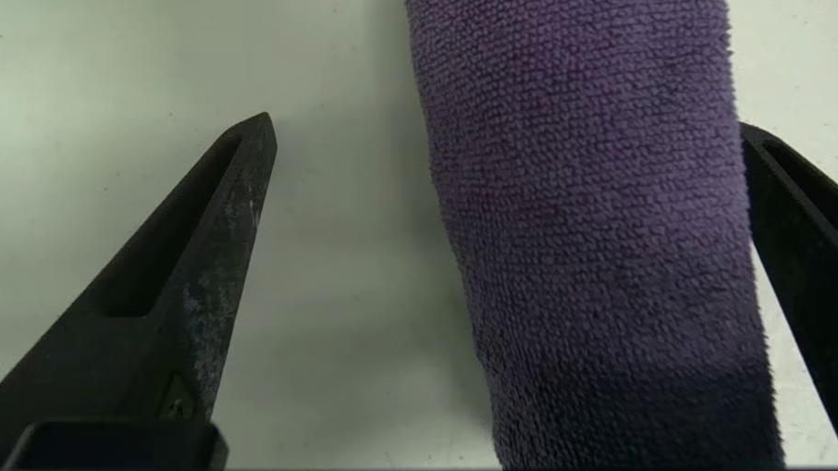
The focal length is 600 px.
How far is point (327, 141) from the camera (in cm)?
13.6
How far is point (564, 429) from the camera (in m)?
0.095
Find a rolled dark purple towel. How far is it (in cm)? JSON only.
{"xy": [578, 167], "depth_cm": 9.1}
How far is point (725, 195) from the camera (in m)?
0.090
